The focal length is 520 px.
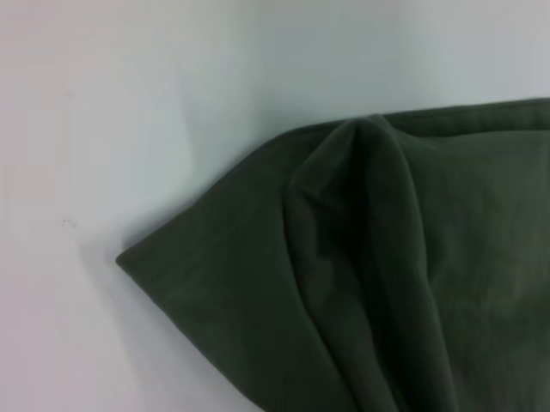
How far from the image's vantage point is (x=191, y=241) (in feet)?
0.672

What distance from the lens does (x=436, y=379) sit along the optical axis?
0.234 meters

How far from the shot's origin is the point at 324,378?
0.214 metres

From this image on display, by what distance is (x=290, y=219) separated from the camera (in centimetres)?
22.0

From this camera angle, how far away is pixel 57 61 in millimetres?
193

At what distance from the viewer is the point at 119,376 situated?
0.613 feet

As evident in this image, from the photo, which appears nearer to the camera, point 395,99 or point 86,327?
point 86,327

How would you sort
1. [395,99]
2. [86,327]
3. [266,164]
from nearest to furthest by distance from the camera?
1. [86,327]
2. [266,164]
3. [395,99]

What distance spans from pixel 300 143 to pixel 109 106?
0.268 ft

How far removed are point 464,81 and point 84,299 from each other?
0.229 metres

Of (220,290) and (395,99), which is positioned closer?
(220,290)

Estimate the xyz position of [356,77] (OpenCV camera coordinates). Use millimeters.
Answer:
(42, -64, 257)

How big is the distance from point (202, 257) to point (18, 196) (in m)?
0.069

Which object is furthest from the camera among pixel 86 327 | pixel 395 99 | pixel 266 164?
pixel 395 99

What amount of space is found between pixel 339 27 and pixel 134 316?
6.50 inches

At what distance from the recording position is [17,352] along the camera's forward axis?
0.173m

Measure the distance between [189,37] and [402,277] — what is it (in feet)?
0.451

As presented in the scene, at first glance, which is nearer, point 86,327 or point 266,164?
point 86,327

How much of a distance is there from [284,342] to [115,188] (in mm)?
90

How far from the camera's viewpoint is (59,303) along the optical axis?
181 millimetres

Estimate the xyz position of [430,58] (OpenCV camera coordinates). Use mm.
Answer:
(86, -81, 283)

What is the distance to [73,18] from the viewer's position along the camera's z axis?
19.8 cm

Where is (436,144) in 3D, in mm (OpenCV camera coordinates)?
(86, -33, 271)
